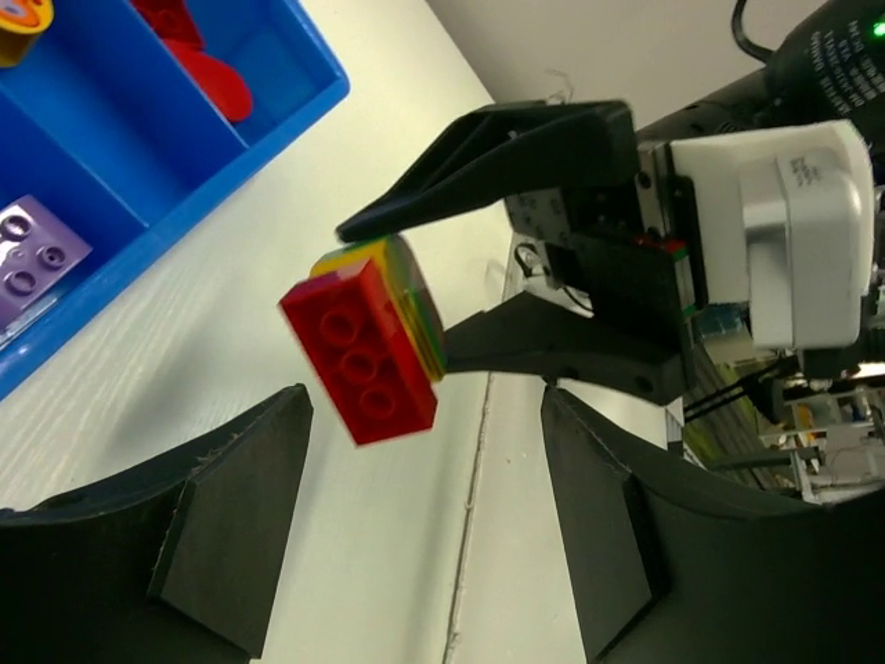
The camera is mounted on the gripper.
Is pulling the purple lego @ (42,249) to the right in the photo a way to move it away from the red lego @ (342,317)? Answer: no
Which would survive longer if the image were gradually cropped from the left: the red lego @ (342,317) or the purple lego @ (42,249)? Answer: the red lego
